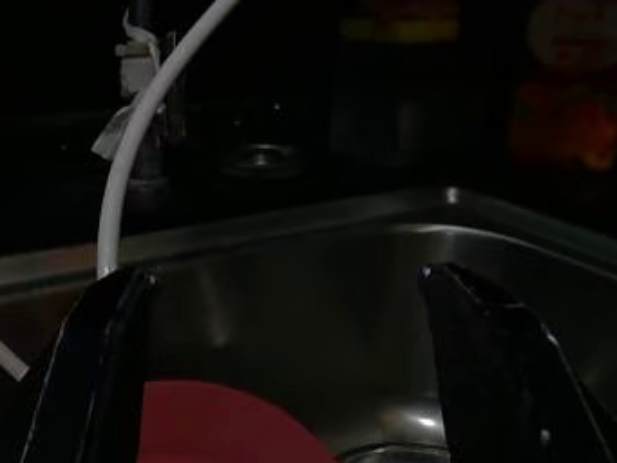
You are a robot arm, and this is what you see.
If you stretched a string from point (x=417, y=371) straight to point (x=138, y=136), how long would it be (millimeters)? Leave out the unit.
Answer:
324
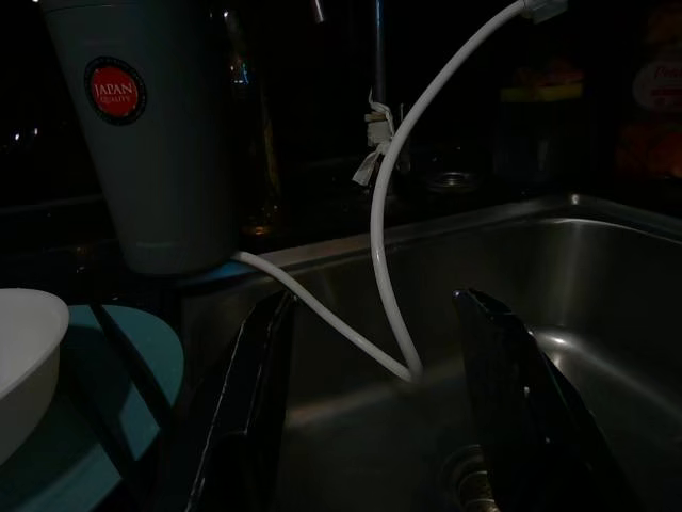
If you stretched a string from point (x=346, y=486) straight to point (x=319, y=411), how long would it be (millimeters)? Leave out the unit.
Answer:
90
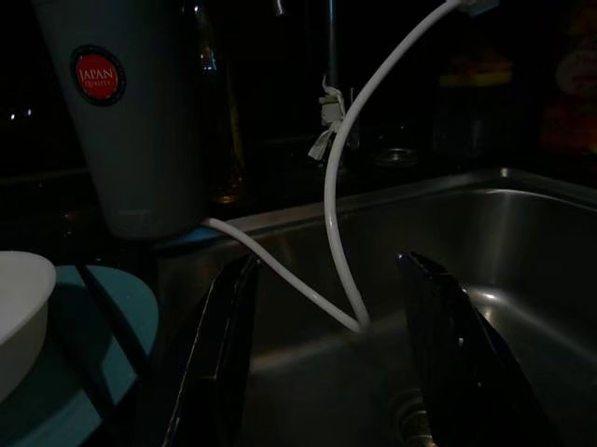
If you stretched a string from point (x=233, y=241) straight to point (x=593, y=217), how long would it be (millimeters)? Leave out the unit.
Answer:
443
